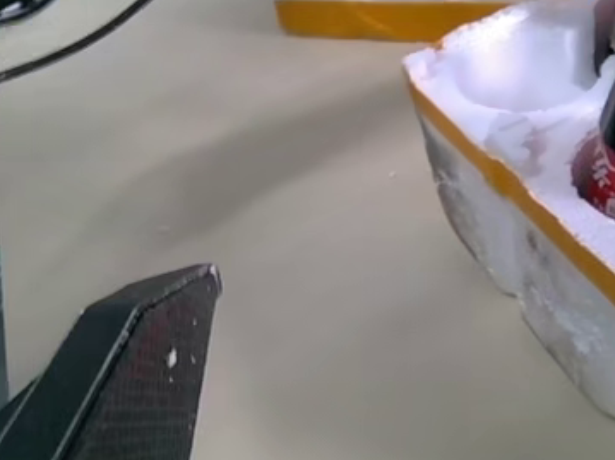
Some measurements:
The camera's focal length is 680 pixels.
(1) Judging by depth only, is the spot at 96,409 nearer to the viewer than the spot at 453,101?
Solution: Yes
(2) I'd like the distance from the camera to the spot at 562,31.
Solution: I'd estimate 13 inches.
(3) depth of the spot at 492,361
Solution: Somewhere near 12 inches.
